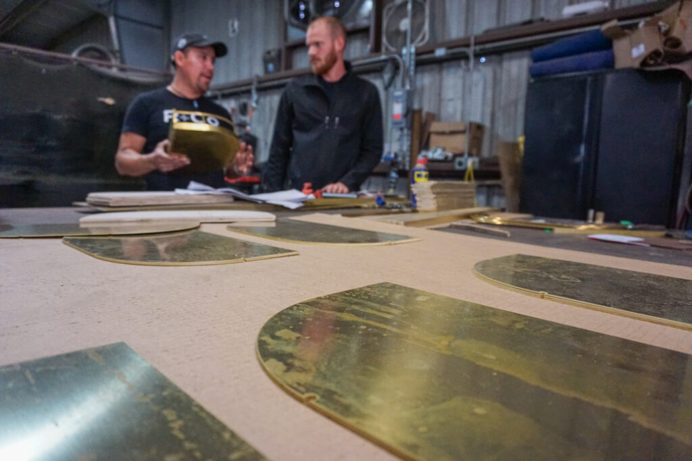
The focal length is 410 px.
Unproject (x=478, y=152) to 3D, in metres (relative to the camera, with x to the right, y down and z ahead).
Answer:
(1.29, -0.76, 4.03)

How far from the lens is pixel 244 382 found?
30cm

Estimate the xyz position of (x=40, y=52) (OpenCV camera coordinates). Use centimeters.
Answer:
(-171, -100, 231)

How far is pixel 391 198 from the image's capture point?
2.10 m

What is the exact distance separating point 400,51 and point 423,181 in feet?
10.9

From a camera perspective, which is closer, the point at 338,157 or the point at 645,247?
the point at 645,247

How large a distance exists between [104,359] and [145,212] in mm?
934

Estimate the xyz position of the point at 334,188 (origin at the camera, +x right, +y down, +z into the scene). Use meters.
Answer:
(-0.06, -0.21, 2.08)

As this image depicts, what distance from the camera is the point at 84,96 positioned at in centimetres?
276

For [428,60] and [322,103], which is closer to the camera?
[322,103]

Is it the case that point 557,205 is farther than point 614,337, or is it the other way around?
point 557,205

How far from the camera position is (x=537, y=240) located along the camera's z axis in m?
1.04

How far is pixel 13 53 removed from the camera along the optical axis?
83.9 inches

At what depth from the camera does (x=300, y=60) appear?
573 cm

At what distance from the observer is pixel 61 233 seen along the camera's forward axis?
88 cm

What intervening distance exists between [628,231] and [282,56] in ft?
17.9

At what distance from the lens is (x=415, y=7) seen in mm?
4410

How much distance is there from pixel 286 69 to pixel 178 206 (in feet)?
16.0

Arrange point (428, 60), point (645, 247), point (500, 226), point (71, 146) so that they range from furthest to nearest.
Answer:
point (428, 60)
point (71, 146)
point (500, 226)
point (645, 247)

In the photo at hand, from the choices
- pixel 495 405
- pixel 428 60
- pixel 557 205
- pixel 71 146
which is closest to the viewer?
pixel 495 405

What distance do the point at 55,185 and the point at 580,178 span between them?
3566mm

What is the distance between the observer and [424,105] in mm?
4523

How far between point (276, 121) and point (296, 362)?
257cm
